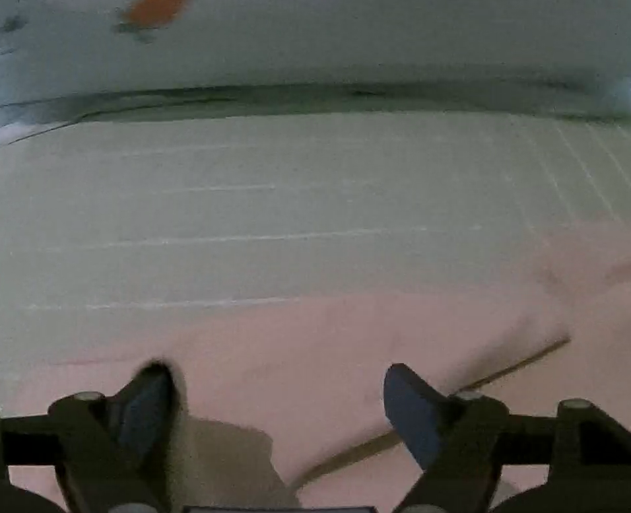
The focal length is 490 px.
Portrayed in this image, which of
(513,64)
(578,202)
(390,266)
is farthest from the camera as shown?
(513,64)

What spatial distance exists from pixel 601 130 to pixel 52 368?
464mm

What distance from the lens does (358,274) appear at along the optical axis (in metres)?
0.273

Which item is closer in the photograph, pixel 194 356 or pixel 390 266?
pixel 194 356

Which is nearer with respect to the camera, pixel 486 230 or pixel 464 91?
pixel 486 230

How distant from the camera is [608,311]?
0.821 ft

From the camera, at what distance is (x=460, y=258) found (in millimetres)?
281

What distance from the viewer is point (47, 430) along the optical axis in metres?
0.080

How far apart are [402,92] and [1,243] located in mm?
332

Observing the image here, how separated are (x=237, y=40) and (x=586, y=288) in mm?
288

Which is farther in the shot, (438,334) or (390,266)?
(390,266)

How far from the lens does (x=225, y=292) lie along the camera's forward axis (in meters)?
0.264

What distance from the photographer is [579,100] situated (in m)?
0.391

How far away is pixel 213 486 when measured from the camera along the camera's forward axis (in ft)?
0.626

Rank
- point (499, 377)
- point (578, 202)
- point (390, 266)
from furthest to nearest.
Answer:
point (578, 202)
point (390, 266)
point (499, 377)

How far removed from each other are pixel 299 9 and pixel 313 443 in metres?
0.276

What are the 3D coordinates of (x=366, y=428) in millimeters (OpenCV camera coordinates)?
(24, 78, 212)

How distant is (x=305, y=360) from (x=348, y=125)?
20.4 cm

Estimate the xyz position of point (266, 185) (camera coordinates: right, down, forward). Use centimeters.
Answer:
(-3.2, -4.8, 32.2)

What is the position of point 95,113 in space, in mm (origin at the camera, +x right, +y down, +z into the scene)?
(-190, -125, 381)

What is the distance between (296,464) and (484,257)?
0.535 feet

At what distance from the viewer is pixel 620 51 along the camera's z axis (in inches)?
13.80

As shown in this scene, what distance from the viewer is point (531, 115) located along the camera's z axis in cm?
38.9
